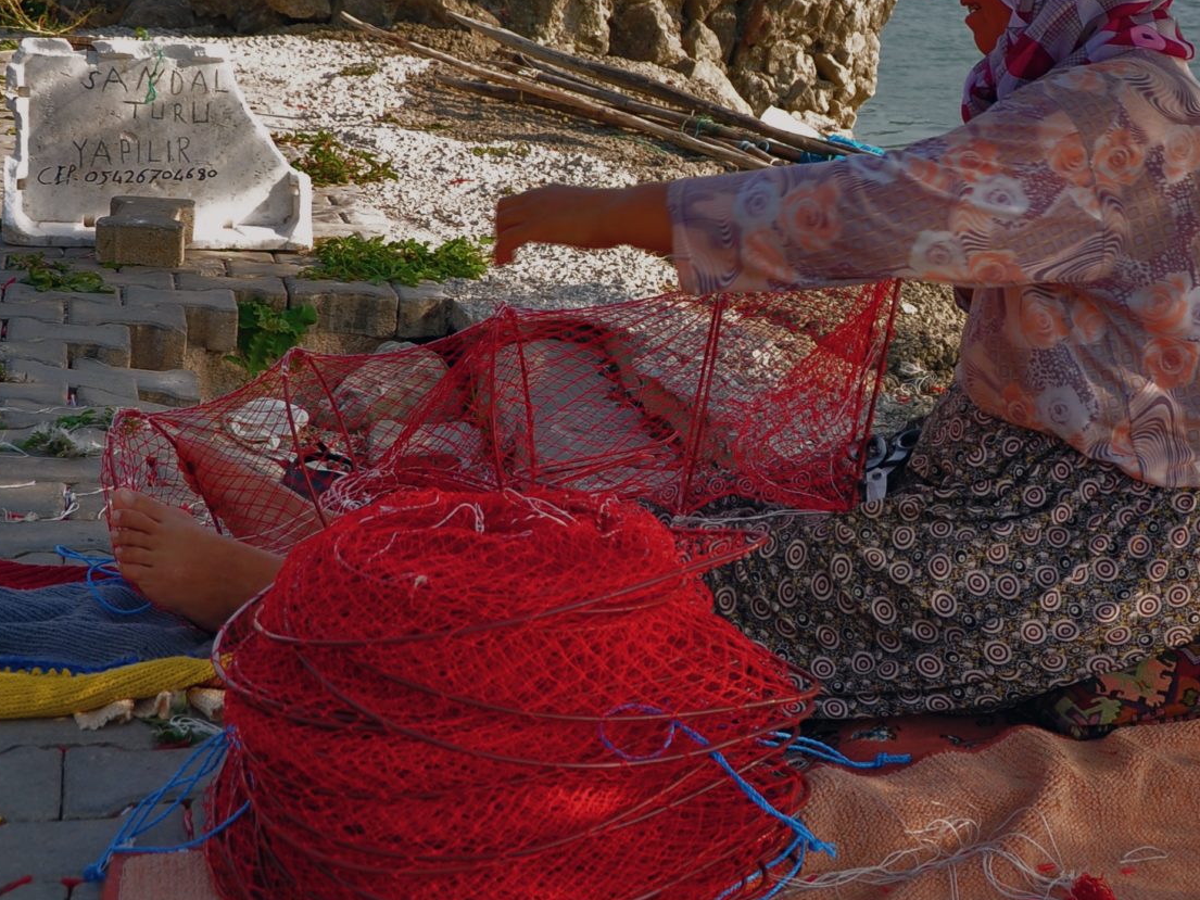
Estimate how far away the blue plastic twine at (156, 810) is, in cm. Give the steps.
Opposite edges: (85, 878), (235, 737)
Real size ≈ 33.9 cm
Size in the image = √((235 - 85)² + (878 - 737)²) = 206 px
Focal length ≈ 1780 px
Distance from the camera = focal length · real size / size in the image = 1780 · 33.9 / 206 = 292.9 cm
